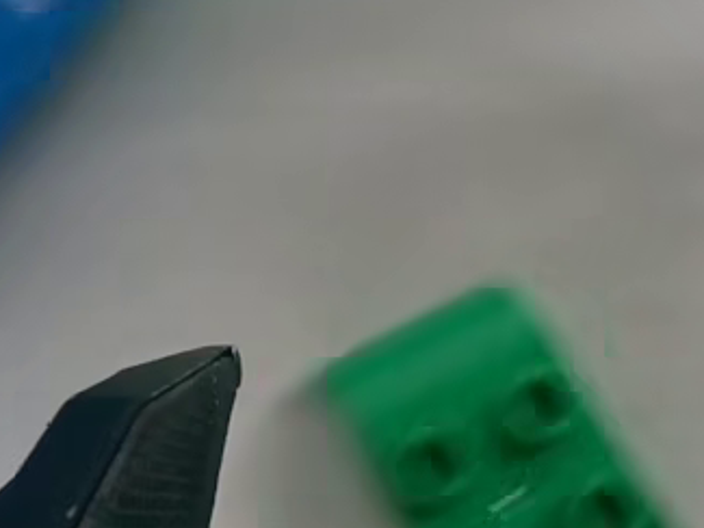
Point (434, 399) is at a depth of 124mm.
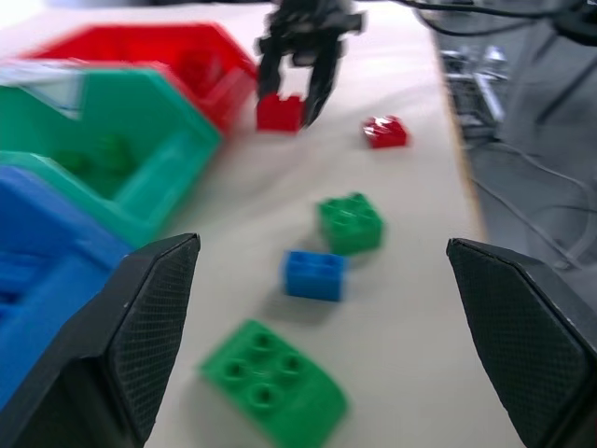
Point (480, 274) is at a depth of 87mm.
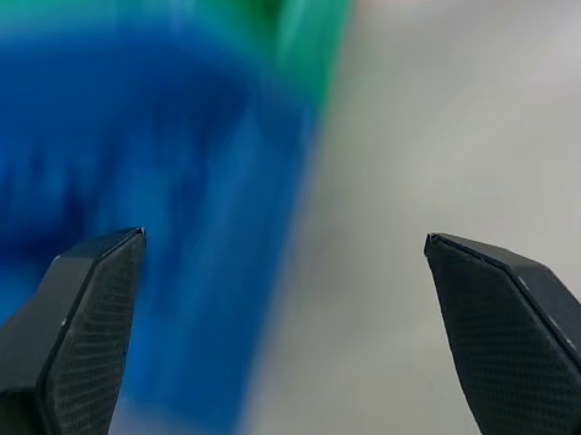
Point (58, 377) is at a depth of 57mm.
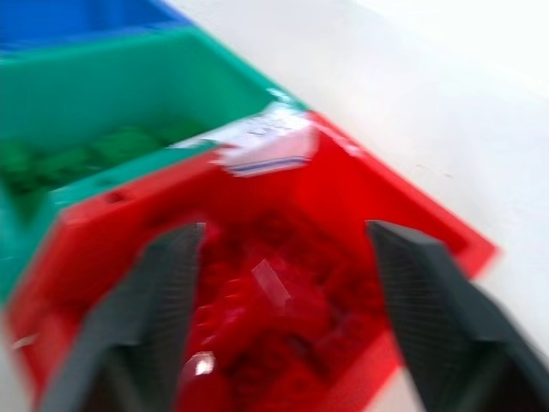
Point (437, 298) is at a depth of 65mm.
